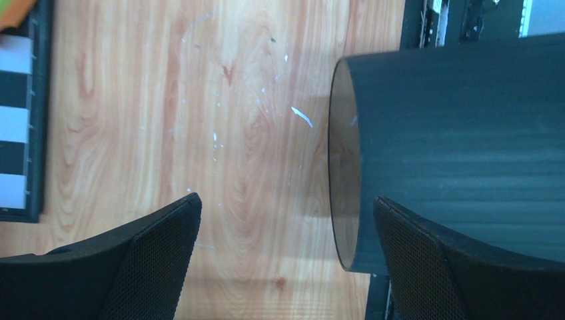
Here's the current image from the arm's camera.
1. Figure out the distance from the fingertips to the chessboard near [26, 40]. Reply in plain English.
The distance from the fingertips to the chessboard near [26, 40] is 34.0 cm.
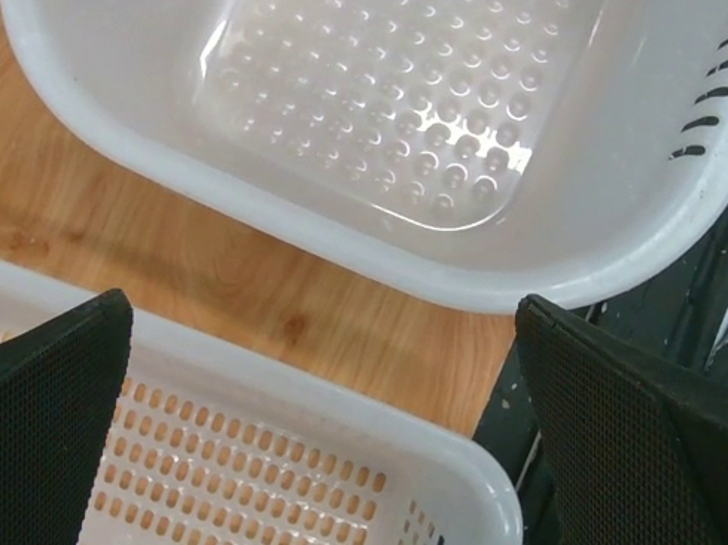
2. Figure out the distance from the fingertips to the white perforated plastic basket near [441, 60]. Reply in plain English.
The distance from the fingertips to the white perforated plastic basket near [441, 60] is 26.8 cm.
